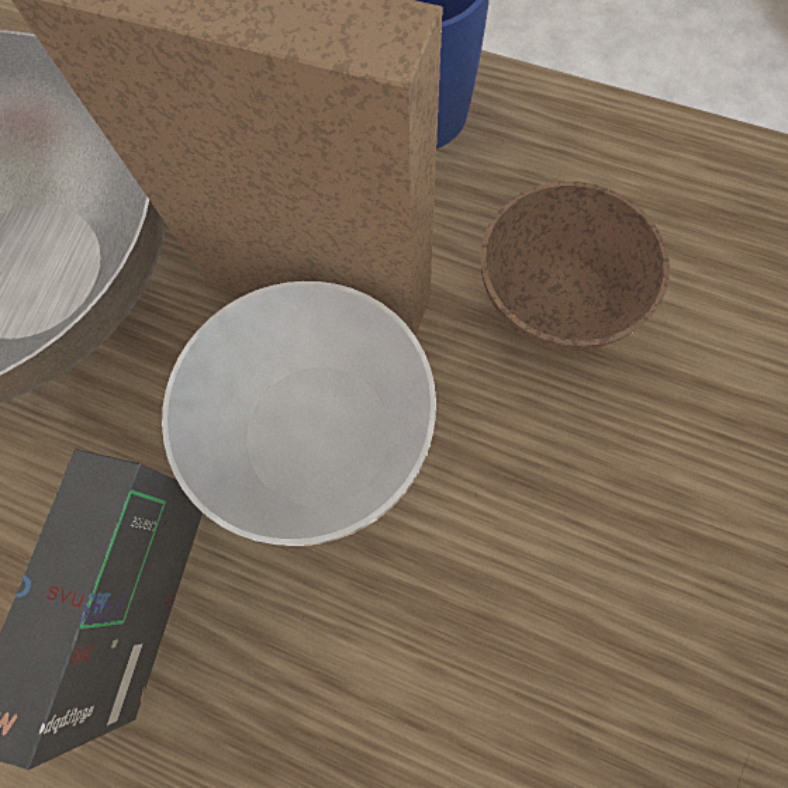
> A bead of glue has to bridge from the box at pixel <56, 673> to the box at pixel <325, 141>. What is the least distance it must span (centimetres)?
12 cm
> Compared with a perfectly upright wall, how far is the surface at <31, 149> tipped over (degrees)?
58 deg
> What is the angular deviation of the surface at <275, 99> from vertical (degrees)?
0 deg
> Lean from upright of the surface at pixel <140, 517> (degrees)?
0 deg
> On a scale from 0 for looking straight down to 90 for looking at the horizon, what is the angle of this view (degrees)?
18 deg
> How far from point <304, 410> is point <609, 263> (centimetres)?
19 cm
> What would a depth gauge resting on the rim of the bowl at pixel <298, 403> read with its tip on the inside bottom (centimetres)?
6 cm
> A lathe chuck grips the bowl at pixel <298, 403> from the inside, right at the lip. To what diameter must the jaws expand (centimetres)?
12 cm
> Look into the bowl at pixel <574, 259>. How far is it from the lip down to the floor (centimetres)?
4 cm
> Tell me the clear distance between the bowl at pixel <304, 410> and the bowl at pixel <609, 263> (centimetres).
5 cm
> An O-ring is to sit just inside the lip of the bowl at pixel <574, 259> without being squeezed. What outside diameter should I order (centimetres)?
9 cm
